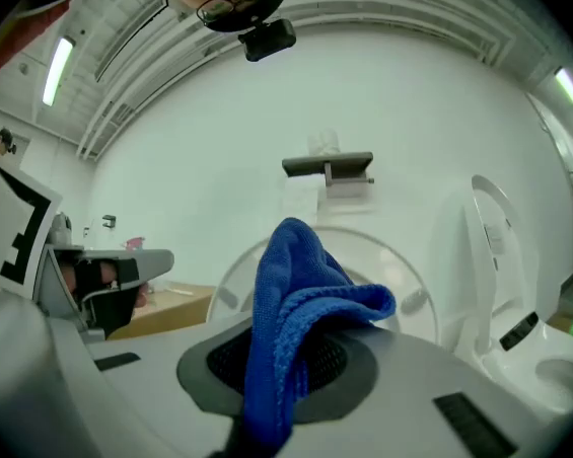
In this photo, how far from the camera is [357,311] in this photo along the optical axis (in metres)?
0.073

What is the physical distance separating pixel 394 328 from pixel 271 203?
515 mm

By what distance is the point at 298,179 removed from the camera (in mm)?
454

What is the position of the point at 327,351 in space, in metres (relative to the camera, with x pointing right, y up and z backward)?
(0.022, -0.064, -0.066)

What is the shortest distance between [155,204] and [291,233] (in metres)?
1.021

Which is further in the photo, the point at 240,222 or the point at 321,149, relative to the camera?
the point at 240,222

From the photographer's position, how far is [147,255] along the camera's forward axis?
5.33 inches

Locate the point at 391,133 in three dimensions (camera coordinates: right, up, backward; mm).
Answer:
(447, 407, -517)

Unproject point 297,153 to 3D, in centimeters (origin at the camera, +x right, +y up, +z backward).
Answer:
(4.7, 30.8, -58.8)

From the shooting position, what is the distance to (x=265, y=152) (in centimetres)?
62.2

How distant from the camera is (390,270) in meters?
0.177

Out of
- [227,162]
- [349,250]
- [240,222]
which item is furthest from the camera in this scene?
[227,162]

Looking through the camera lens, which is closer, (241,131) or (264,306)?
(264,306)

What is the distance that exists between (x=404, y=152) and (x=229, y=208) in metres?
0.750

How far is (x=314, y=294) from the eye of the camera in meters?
0.081

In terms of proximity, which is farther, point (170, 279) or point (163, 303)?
point (170, 279)

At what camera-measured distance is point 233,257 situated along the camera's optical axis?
563 millimetres

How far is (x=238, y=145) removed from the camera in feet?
2.177

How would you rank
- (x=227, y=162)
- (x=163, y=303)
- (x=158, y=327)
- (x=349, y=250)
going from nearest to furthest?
(x=349, y=250) → (x=158, y=327) → (x=163, y=303) → (x=227, y=162)

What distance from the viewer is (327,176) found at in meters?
0.455

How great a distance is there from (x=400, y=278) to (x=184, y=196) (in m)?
0.879

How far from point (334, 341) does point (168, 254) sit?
191mm

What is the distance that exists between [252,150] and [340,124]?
1.331 feet
